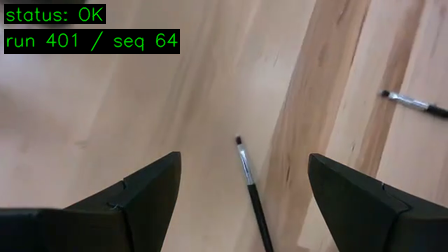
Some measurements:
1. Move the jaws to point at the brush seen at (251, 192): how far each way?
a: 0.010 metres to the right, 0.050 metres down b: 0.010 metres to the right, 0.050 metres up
a
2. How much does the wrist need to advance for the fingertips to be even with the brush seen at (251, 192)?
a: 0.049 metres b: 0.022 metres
a
